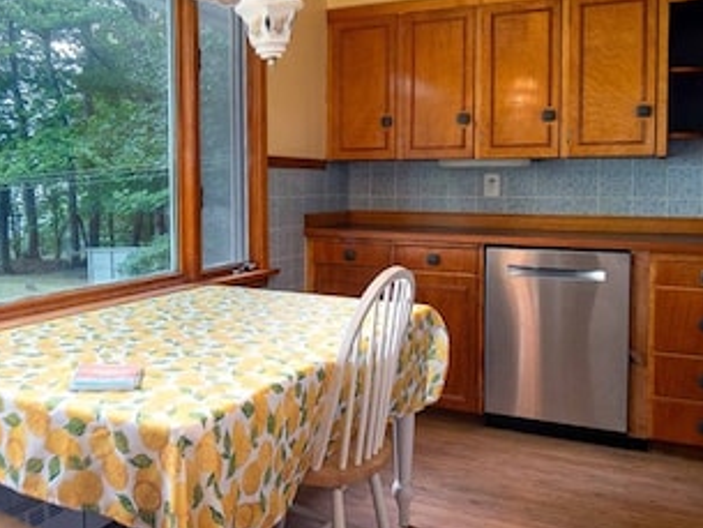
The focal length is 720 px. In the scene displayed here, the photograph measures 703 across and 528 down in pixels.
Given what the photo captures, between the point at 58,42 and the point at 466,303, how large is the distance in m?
2.21

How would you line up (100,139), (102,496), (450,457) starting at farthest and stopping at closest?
(450,457) → (100,139) → (102,496)

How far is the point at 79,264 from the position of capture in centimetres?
249

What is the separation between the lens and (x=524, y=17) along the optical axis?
3.63m

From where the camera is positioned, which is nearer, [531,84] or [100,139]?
[100,139]

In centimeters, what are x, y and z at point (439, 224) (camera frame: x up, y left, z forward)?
(24, -48, 418)

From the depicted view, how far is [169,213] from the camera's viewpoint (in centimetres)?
292

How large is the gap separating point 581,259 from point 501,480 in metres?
1.03

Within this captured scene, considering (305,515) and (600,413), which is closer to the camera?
(305,515)

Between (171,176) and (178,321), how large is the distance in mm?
1030

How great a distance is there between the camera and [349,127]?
13.3ft

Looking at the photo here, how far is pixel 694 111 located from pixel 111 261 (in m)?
2.89

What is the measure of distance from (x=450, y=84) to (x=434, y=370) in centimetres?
195

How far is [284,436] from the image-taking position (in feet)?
4.85

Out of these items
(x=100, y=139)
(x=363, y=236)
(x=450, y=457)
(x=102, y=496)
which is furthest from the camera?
(x=363, y=236)

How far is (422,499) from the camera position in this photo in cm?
278

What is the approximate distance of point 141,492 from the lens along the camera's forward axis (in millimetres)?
1230

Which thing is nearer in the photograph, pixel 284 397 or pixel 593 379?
pixel 284 397

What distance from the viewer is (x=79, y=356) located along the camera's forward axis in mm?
1661

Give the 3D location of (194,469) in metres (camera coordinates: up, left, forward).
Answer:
(-0.34, 0.27, 1.21)

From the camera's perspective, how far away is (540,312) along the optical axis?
345 cm

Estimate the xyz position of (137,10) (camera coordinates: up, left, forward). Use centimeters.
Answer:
(101, 86, 270)

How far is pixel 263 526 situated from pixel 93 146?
1635mm
